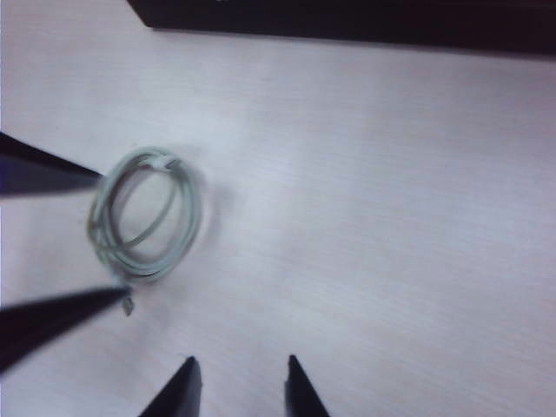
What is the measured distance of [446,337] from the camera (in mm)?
175

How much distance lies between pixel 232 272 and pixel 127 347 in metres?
0.076

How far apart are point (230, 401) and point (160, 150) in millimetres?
152

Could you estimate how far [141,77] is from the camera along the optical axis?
0.272 meters

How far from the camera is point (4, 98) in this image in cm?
31.6

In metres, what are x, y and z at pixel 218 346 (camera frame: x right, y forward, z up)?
(-0.034, 0.208, -0.073)

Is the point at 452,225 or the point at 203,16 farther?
the point at 203,16

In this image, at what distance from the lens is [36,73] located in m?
0.310

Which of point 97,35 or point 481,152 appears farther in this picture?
point 97,35

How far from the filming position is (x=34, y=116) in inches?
11.79

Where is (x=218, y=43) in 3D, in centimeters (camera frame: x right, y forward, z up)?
(-4.2, 25.7, 10.6)

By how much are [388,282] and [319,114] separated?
98 millimetres

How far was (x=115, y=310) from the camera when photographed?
23.5cm

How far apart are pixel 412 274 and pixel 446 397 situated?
53 millimetres

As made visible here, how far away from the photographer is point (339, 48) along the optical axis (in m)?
0.226

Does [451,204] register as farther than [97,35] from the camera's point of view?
No

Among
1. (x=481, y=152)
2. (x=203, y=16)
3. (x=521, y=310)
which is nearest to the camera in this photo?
(x=521, y=310)

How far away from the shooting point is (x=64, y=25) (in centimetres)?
31.3

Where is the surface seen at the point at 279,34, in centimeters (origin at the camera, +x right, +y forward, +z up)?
(-0.2, 23.6, 10.3)

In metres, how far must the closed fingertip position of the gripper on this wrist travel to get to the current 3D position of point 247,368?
0.114

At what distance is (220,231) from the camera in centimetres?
22.4

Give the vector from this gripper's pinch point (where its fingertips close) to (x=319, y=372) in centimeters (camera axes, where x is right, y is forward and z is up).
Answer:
(2.6, 9.3, -4.1)

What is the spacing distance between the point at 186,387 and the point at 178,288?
148 millimetres

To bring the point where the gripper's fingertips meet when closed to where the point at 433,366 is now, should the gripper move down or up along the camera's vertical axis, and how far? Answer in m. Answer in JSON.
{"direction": "down", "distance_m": 0.032}

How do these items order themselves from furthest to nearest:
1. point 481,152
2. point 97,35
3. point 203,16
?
point 97,35
point 203,16
point 481,152

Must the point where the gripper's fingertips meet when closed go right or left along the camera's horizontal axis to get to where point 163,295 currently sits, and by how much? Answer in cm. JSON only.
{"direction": "left", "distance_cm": 5.9}

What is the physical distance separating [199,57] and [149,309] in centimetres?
16.1
